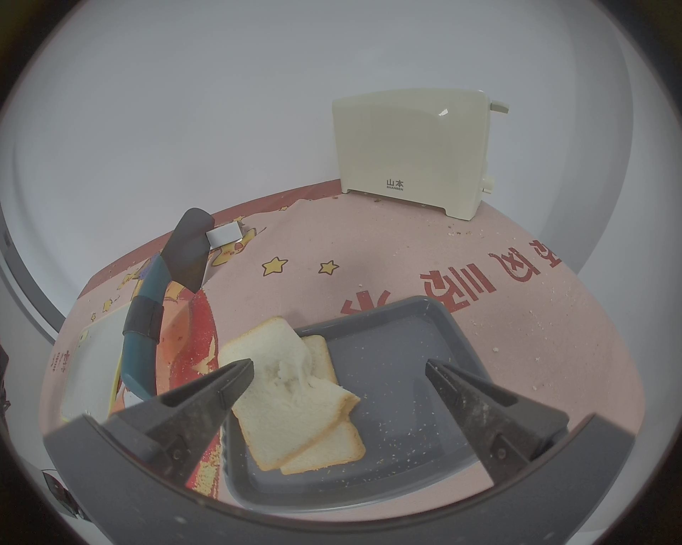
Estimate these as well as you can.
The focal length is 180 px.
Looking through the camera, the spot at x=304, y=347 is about 10.6cm away.
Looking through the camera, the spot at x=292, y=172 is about 36.0cm away.
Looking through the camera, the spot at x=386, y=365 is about 10.8cm away.
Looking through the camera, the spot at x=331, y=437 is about 7.3cm away.
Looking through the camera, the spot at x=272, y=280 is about 18.3cm away.
